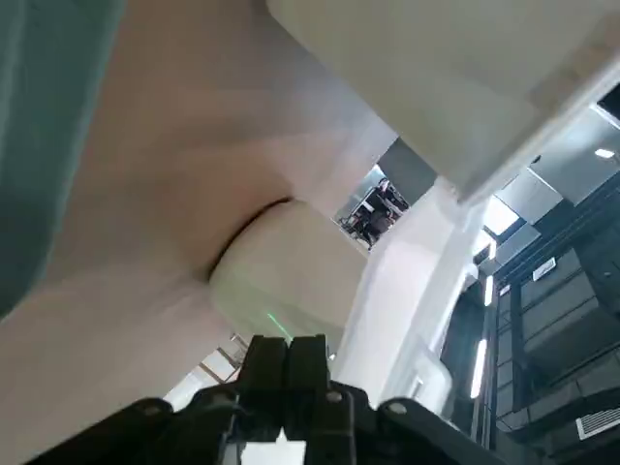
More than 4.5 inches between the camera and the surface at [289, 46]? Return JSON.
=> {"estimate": true}
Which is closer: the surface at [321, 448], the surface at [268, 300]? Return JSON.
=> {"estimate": "surface at [321, 448]"}
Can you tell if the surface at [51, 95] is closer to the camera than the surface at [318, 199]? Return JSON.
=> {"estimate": true}
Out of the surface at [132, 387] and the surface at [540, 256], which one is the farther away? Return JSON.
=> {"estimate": "surface at [540, 256]"}
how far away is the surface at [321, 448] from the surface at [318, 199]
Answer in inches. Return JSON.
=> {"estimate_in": 15.1}
